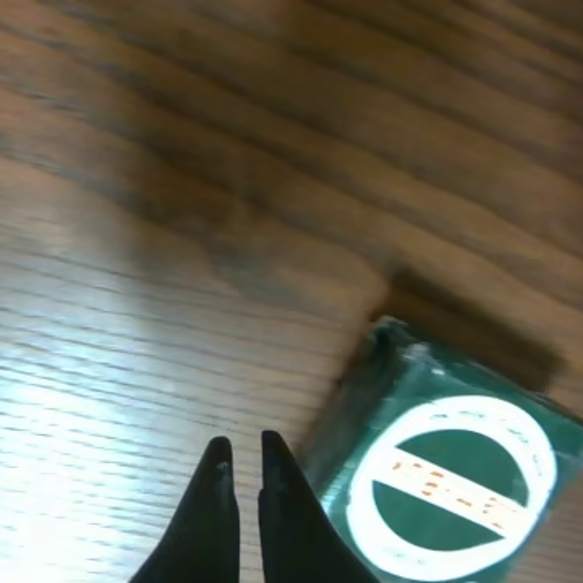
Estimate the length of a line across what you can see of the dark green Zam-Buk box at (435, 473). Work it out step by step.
True size: about 6.2 cm
Edges: (327, 412), (533, 528)
Size in pixels = sqrt((533 - 327)^2 + (528 - 412)^2) = 236 px
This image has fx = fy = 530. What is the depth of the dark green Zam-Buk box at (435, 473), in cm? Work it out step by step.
Distance = focal length * true size / size in pixels = 530 * 6.2 / 236 = 13.9 cm
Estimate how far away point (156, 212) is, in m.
0.13
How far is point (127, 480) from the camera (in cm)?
14.9
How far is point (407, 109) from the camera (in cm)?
13.5
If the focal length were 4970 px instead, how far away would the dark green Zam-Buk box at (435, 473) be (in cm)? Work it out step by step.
Distance = focal length * true size / size in pixels = 4970 * 6.2 / 236 = 130.6 cm
